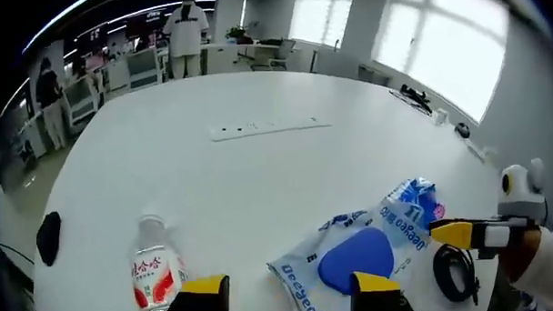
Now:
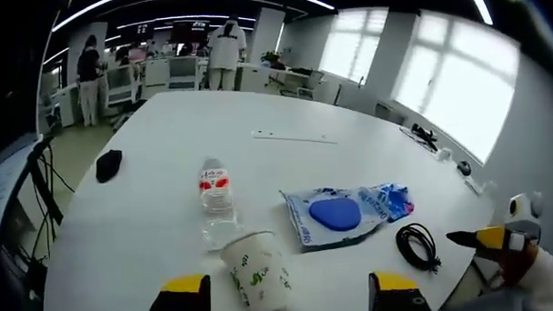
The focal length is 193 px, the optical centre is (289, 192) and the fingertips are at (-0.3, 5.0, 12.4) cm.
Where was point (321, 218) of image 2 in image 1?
[340, 283]
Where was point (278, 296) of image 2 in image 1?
out of view
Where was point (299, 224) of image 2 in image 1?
out of view
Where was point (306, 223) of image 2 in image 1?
[319, 303]
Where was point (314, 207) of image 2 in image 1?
[326, 265]
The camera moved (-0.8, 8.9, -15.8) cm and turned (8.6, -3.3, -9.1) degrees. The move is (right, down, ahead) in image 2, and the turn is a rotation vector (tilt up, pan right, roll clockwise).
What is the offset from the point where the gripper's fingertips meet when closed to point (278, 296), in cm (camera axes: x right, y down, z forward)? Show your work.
In image 1: out of view, so can't triangulate
Estimated depth ≈ 16.4 cm
Right of the camera ≈ -1.1 cm
Down from the camera ≈ 10.0 cm
Offset = (right, down, depth) - fingertips = (-1.1, 10.0, 16.4) - (-0.3, 5.0, 12.4) = (-0.8, 5.0, 4.0) cm
Is that point where the fingertips would close? no
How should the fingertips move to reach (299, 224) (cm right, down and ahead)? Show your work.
In image 1: out of view, so can't triangulate
Estimated depth ≈ 28.9 cm
Right of the camera = (x - centre x) * depth / focal length = (299 - 289) * 28.9 / 193 = 1.5 cm
Down from the camera = (y - centre y) * depth / focal length = (224 - 192) * 28.9 / 193 = 4.8 cm
Offset = (right, down, depth) - fingertips = (1.5, 4.8, 28.9) - (-0.3, 5.0, 12.4) = (1.8, -0.2, 16.5) cm
Is that point where the fingertips would close? no
